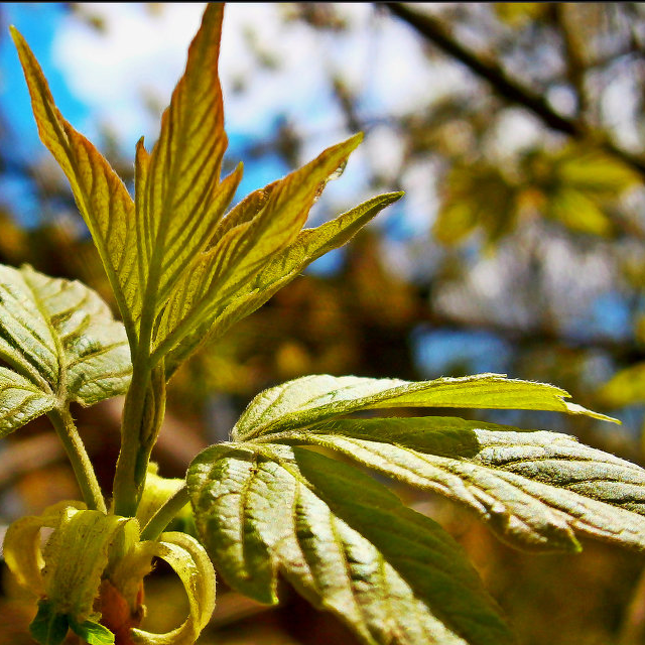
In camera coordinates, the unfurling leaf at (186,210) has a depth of 108 millimeters.
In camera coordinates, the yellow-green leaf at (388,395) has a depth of 112 millimeters.
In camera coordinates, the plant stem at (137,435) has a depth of 118 millimeters.
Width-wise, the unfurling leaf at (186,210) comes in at 37 millimeters.
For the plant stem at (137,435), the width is 4 millimeters.
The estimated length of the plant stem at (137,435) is 16 millimeters.
